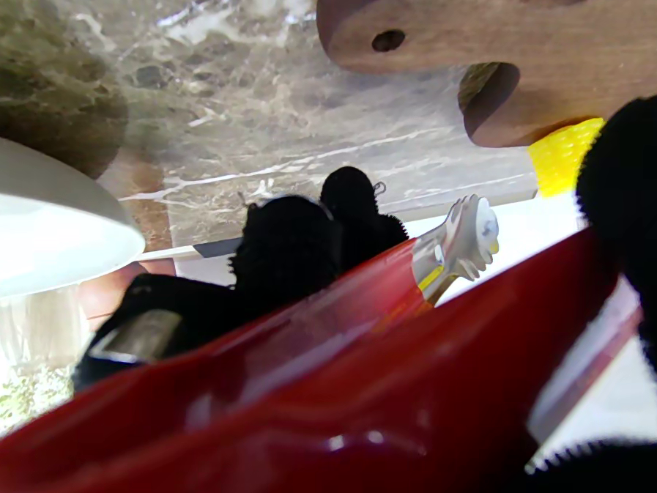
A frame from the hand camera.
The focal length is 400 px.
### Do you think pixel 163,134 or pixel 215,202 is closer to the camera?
Pixel 163,134 is in front.

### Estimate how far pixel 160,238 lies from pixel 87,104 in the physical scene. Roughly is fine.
They're about 227 mm apart.

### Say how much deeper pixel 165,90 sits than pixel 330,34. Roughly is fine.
Close to 36 mm.

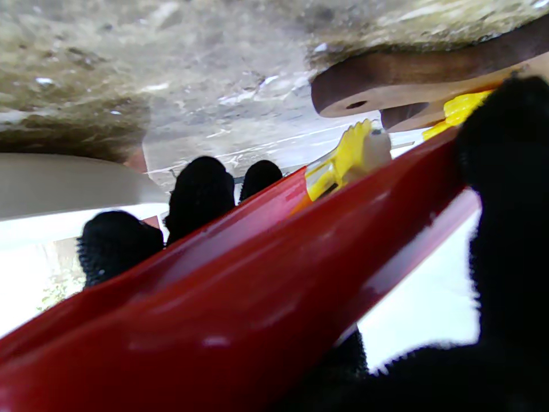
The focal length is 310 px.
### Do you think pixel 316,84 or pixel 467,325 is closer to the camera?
Pixel 316,84 is in front.

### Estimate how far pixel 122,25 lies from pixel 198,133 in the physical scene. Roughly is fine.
They're about 106 mm apart.

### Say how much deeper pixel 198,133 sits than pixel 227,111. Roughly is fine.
Close to 25 mm.

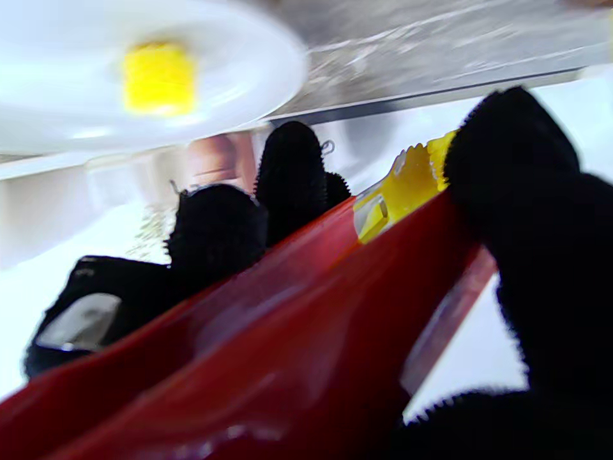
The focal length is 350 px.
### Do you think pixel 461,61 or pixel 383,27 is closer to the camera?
Pixel 383,27 is in front.

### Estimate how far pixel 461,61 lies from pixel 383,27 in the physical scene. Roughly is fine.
They're about 153 mm apart.

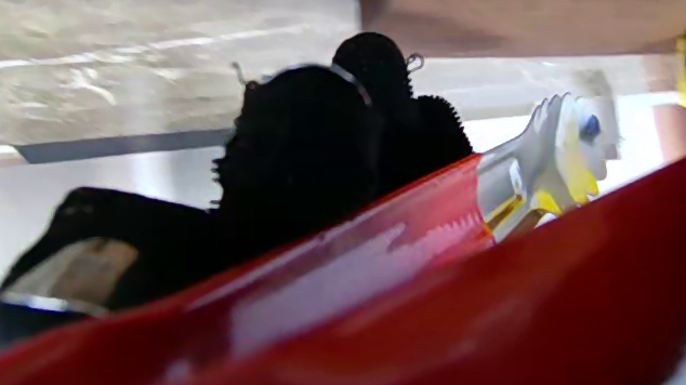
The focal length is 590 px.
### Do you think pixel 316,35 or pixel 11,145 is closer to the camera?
Pixel 316,35 is in front.

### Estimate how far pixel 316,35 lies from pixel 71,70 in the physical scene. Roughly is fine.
They're about 108 mm apart.

